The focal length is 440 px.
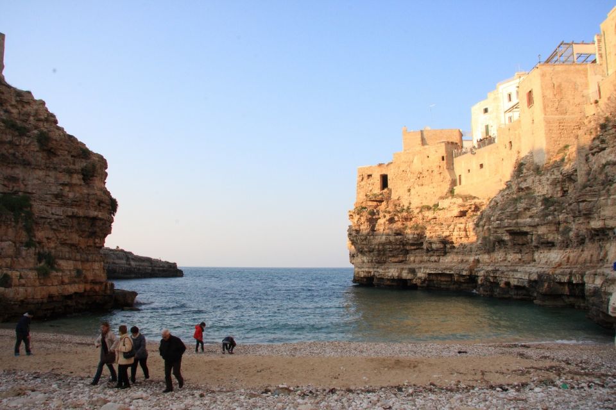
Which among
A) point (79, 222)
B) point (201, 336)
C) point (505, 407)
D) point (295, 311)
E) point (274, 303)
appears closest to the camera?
point (505, 407)

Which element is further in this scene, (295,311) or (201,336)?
(295,311)

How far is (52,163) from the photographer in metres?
22.9

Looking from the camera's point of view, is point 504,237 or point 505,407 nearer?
point 505,407

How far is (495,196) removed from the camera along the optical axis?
37.2 m

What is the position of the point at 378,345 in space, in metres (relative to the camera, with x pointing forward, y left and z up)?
(15.95, -2.58, -5.16)

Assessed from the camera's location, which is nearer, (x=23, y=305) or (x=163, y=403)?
(x=163, y=403)

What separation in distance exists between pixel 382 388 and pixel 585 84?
32.6 metres

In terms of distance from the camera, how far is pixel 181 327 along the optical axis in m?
22.5

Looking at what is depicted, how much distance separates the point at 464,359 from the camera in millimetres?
12242

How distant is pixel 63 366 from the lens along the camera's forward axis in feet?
35.7

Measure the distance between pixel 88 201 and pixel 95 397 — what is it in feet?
61.8

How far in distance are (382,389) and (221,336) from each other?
496 inches

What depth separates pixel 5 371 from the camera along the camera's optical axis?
1018cm

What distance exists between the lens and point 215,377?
1020 cm

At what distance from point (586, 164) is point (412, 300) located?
1565 cm

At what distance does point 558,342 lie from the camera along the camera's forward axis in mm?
16047

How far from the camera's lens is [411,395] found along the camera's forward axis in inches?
331

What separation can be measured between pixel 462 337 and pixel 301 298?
24549 mm

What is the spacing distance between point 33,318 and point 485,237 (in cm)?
3170

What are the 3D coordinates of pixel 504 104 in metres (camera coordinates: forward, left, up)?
(52.88, -23.83, 12.28)

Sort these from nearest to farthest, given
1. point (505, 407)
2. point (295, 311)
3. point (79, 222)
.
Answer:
point (505, 407) → point (79, 222) → point (295, 311)

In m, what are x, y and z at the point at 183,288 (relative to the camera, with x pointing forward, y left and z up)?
(59.22, 16.99, -11.40)
